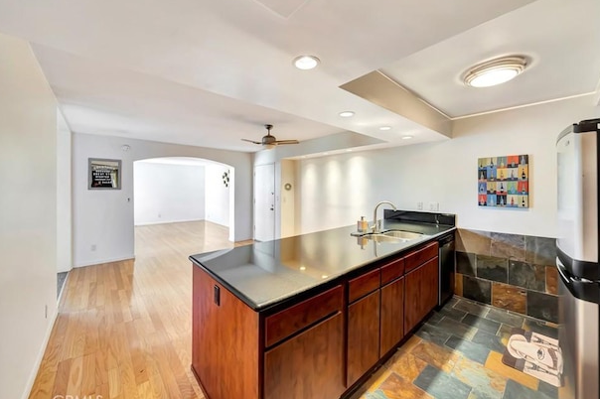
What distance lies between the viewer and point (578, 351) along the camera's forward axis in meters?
1.14

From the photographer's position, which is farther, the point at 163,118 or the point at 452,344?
the point at 163,118

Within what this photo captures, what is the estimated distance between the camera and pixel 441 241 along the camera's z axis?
9.30 feet

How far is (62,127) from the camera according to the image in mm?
3964

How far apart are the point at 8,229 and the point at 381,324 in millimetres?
2445

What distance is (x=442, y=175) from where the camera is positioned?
331cm

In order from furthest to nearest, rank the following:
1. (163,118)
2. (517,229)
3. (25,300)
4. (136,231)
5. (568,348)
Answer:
(136,231)
(163,118)
(517,229)
(25,300)
(568,348)

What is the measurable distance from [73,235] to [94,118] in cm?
223

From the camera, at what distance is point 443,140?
328 centimetres

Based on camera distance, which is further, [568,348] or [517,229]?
[517,229]

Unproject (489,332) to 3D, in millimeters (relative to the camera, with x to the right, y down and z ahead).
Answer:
(1860, 1311, 2413)

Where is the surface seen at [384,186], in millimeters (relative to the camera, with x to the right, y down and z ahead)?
(1372, -216, 3980)

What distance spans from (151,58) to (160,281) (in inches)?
136

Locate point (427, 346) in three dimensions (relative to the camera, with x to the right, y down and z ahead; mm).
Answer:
(1145, 1320, 2211)

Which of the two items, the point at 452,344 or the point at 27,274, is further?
the point at 452,344

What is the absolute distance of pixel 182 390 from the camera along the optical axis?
1762 millimetres

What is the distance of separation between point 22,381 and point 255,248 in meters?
1.66

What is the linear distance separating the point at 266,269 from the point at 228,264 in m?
0.28

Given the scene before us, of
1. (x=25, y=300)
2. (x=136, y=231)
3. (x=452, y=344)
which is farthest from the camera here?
(x=136, y=231)

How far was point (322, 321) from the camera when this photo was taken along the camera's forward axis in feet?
4.64

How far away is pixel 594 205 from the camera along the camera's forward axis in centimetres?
105

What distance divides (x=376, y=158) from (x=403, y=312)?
8.51 ft

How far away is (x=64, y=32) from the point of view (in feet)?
3.63
